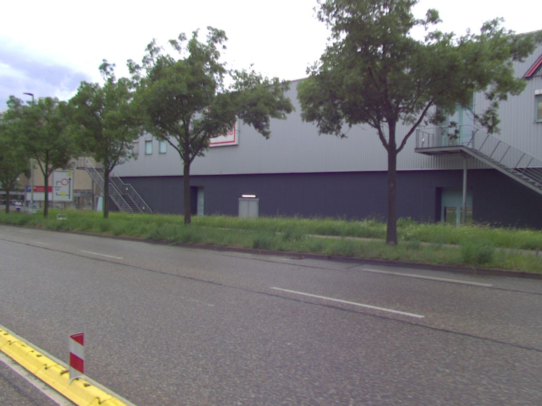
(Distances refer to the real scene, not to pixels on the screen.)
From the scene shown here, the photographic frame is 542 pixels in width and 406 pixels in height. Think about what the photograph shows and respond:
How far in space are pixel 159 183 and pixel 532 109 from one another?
34.8m

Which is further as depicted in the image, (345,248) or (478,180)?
(478,180)

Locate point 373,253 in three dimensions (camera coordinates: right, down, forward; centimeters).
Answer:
(288, 137, 1182)

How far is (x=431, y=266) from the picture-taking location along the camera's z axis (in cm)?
1051

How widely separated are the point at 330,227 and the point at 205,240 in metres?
5.97

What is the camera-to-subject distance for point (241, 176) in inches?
1446

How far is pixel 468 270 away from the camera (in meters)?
10.0

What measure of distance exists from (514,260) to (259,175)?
26181 mm

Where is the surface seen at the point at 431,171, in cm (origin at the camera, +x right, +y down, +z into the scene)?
(971, -187, 2518)

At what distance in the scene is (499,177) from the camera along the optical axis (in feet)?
74.3

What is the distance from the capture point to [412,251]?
11.6 meters

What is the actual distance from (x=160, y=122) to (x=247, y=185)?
19221 millimetres

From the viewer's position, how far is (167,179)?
145 ft

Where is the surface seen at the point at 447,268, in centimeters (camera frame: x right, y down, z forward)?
(431, 156, 1021)

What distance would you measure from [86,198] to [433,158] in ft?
164

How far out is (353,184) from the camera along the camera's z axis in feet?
95.7

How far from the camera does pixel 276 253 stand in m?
13.5

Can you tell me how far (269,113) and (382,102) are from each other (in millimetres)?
6233

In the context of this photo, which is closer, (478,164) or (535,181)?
(535,181)

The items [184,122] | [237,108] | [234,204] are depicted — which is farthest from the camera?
[234,204]

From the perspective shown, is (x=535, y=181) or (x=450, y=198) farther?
(x=450, y=198)

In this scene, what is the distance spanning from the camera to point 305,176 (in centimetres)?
3200

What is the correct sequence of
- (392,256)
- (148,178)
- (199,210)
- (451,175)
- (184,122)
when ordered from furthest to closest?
(148,178) → (199,210) → (451,175) → (184,122) → (392,256)
